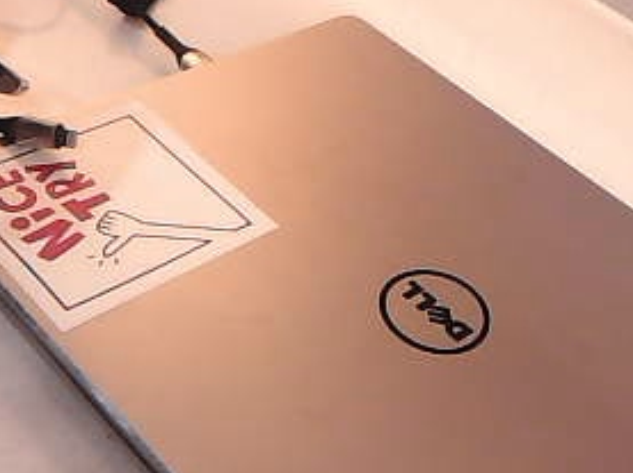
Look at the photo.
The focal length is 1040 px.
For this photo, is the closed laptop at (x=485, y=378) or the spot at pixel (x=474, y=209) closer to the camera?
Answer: The closed laptop at (x=485, y=378).
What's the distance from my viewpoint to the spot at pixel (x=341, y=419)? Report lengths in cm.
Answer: 32.5cm.
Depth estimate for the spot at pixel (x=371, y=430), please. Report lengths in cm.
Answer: 32.3cm.
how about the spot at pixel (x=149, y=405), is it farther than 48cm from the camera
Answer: No.
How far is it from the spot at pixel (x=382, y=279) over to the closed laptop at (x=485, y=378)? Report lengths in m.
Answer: 0.053m.
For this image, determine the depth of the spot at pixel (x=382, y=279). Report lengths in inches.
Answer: 14.7in.
